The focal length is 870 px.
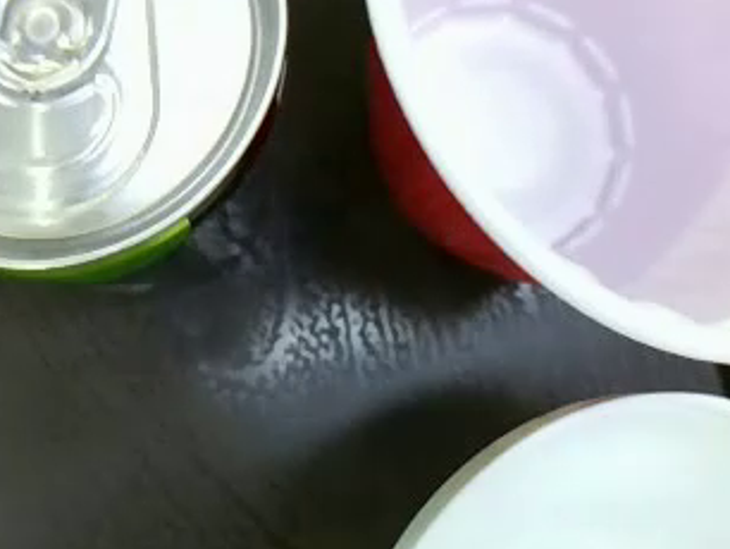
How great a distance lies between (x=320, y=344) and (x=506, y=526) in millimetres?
73

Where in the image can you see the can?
(51, 46)

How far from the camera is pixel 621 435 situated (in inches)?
5.72

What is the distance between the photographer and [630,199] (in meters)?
0.20

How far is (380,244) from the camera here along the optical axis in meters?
0.21

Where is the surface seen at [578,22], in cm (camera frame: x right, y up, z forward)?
(5.3, 6.4, 20.7)

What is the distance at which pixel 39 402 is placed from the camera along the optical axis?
18.6 cm

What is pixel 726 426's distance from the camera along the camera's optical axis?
143mm

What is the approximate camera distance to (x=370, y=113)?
0.672 ft

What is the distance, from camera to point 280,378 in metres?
0.20

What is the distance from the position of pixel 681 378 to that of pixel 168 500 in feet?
0.47

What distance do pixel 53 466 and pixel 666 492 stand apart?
132 millimetres

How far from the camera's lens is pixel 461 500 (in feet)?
0.45

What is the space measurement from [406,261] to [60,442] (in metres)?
0.09

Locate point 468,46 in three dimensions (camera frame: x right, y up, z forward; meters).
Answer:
(0.025, 0.056, 0.206)
